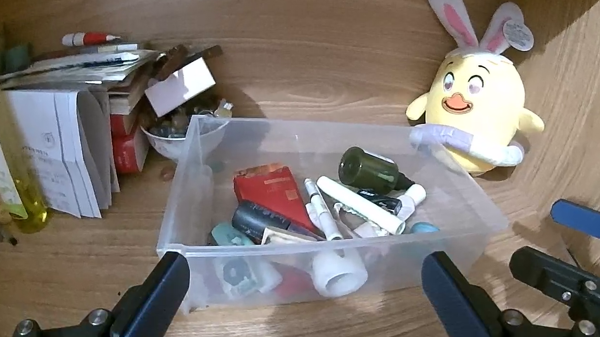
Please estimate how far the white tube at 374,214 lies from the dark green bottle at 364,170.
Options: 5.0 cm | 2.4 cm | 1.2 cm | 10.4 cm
5.0 cm
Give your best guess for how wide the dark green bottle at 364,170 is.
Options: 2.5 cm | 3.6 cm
3.6 cm
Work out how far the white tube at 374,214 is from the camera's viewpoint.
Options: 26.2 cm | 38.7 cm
26.2 cm
